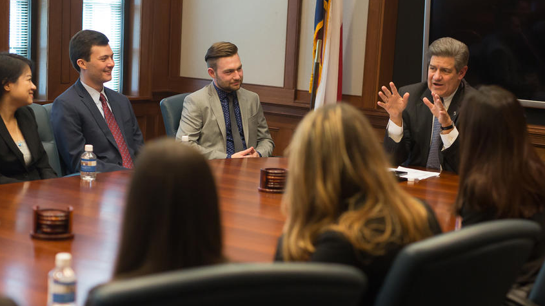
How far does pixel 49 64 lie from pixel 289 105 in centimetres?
206

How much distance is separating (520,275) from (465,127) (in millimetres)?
513

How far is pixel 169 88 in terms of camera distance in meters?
6.67

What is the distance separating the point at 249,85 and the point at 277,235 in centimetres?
405

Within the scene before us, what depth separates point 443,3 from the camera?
5.42 meters

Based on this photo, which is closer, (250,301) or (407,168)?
(250,301)

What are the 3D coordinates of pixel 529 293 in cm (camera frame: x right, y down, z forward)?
(79, 43, 207)

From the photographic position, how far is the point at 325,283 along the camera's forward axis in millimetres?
1136

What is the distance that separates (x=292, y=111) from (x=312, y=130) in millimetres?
4456

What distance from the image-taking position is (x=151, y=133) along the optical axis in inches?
259

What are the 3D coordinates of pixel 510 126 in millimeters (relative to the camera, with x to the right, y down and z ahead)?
(747, -83, 2129)

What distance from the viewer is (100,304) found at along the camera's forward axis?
99 cm

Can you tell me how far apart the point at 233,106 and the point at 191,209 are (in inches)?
131

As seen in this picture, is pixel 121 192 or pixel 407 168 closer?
pixel 121 192

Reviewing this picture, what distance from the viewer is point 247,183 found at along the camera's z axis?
127 inches

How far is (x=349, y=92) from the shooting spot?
5.81 m

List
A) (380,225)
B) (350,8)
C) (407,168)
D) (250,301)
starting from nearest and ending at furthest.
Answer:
1. (250,301)
2. (380,225)
3. (407,168)
4. (350,8)

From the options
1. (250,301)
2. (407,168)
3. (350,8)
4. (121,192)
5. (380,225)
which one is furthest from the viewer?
(350,8)

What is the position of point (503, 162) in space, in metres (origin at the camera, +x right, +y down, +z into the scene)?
(0.72, 0.03, 2.11)

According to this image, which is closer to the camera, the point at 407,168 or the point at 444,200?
the point at 444,200

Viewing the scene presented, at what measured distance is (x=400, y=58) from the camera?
5794 mm

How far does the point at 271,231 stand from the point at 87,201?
0.80 metres

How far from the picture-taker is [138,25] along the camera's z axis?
6.29 meters
